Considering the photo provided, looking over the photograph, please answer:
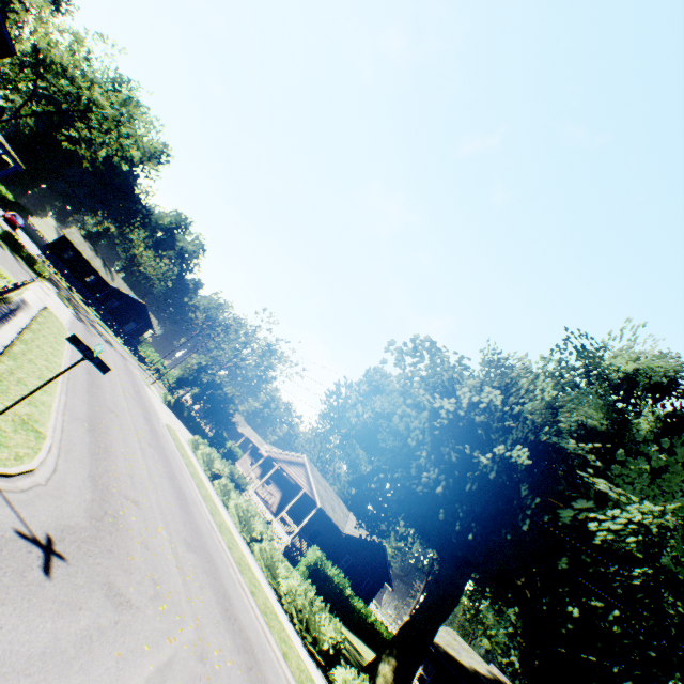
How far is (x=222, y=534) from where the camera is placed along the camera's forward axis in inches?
624

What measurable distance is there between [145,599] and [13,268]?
2643cm

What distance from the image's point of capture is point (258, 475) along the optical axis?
41.9m

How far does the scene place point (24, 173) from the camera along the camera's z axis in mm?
69000

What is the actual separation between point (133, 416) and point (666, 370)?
27.8m

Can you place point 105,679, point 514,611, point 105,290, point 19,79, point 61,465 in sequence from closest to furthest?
point 105,679, point 61,465, point 514,611, point 19,79, point 105,290

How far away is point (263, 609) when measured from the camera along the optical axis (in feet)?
41.4

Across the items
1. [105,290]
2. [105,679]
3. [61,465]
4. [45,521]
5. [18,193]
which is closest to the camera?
[105,679]

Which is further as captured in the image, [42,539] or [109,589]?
[109,589]

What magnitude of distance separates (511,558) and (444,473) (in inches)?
154

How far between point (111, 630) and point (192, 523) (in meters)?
8.83

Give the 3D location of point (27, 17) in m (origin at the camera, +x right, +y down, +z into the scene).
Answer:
(-35.29, -36.37, 38.34)

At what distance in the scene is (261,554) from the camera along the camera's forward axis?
17812 mm

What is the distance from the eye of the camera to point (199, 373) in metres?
42.1

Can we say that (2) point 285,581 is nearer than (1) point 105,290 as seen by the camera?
Yes

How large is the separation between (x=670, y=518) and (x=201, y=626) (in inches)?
523

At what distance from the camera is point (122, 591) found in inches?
263

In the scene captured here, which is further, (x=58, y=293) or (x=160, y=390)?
(x=160, y=390)

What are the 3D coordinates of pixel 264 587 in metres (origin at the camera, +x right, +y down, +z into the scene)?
(-3.41, 10.80, 15.06)

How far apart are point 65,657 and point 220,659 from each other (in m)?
4.50

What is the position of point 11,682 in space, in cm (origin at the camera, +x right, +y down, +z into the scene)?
(-368, 379, 380)

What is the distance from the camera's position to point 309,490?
1195 inches

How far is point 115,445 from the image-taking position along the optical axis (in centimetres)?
1313
